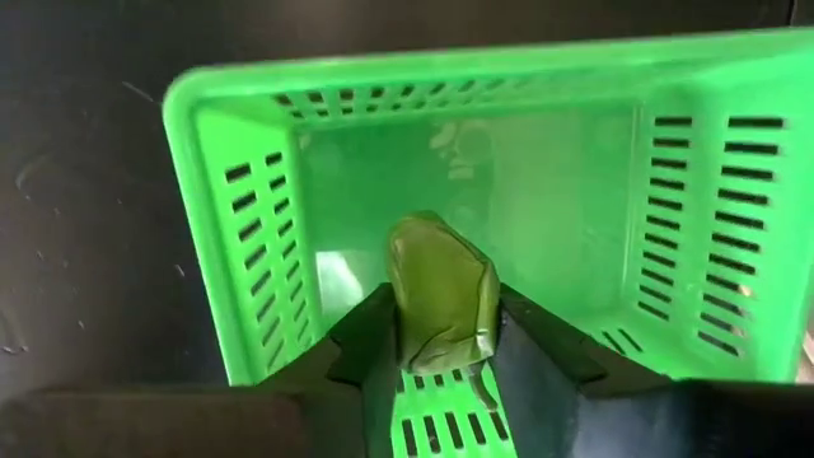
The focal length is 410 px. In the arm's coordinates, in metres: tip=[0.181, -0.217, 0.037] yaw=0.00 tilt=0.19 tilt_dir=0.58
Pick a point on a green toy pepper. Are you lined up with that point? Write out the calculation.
Green toy pepper: at (441, 271)
Where the gripper would land: (447, 304)
Gap right in the image ≈ -0.005 m
Gap up in the image ≈ 0.014 m
Image right, in the arm's axes = (cos(yaw), sin(yaw)) = (cos(0.00), sin(0.00)) = (1.000, 0.000)
Image up, in the arm's axes = (-sin(yaw), cos(yaw)) = (0.000, 1.000)
Move = gap right · image right + gap up · image up = -0.005 · (1.000, 0.000) + 0.014 · (0.000, 1.000) = (-0.005, 0.014) m
Goal = tip + move = (0.181, -0.217) + (-0.005, 0.014) = (0.176, -0.203) m
Length of the move = √((-0.005)² + 0.014²) = 0.015 m
Lined up (within 0.02 m)? 0.015 < 0.02, so yes
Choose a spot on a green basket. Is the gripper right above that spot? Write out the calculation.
Green basket: at (608, 157)
Where the gripper would land: (447, 304)
Gap right in the image ≈ 0.073 m
Gap up in the image ≈ 0.035 m
Image right, in the arm's axes = (cos(yaw), sin(yaw)) = (cos(0.00), sin(0.00)) = (1.000, 0.000)
Image up, in the arm's axes = (-sin(yaw), cos(yaw)) = (0.000, 1.000)
Move = gap right · image right + gap up · image up = 0.073 · (1.000, 0.000) + 0.035 · (0.000, 1.000) = (0.073, 0.035) m
Goal = tip + move = (0.181, -0.217) + (0.073, 0.035) = (0.254, -0.182) m
Length of the move = √(0.073² + 0.035²) = 0.081 m
Lined up (within 0.02 m)? 0.081 ≥ 0.02, so no
